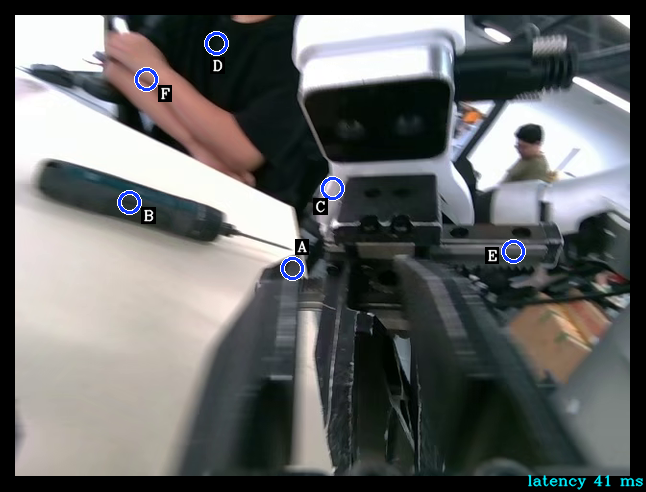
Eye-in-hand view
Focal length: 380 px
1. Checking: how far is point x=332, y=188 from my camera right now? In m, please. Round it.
Depth: 0.15 m.
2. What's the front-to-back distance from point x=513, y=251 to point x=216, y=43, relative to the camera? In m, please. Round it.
Roughly 0.75 m.
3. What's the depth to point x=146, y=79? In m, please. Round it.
Looks like 0.83 m.
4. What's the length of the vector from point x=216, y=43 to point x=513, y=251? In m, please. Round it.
Approximately 0.93 m.
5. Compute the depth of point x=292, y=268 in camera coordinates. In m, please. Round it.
I'd estimate 0.09 m.
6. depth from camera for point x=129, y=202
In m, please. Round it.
0.37 m.
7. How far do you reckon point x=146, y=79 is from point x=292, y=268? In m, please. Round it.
roughly 0.91 m
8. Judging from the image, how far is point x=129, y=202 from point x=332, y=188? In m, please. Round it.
~0.29 m
